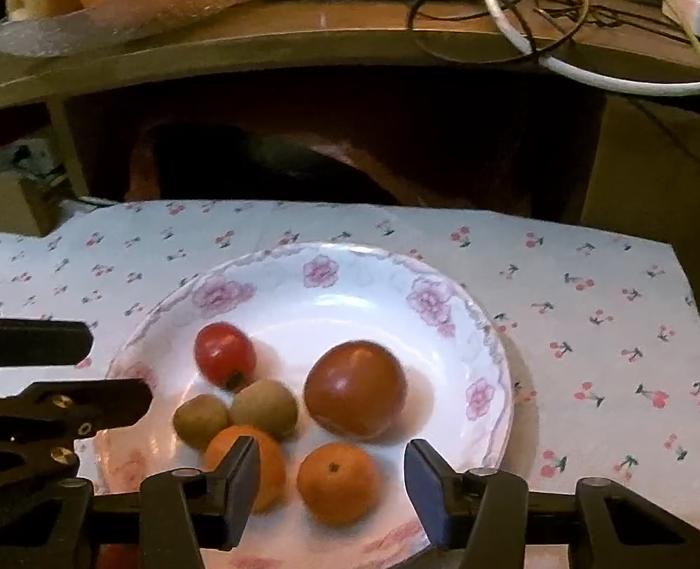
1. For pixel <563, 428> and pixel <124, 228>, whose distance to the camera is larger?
Probably pixel <124, 228>.
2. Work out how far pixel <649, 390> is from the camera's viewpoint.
Roughly 22.7 centimeters.
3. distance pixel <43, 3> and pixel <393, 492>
Roughly 38.1 centimeters.
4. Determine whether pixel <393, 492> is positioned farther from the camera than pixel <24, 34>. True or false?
False
